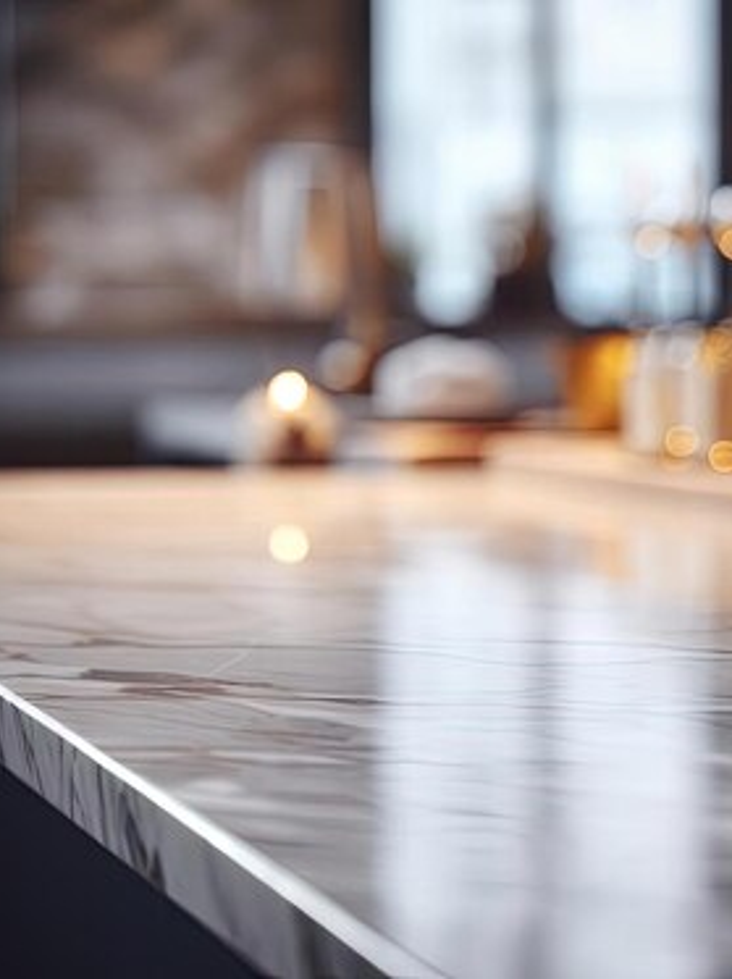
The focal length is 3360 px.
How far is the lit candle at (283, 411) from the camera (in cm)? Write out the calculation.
Opposite edges: (238, 418), (341, 418)
Actual span: about 10.2 cm
Span in the image = 341 - 238 = 103 px
Depth = focal length * actual span / span in the image = 3360 * 10.2 / 103 = 332.7 cm
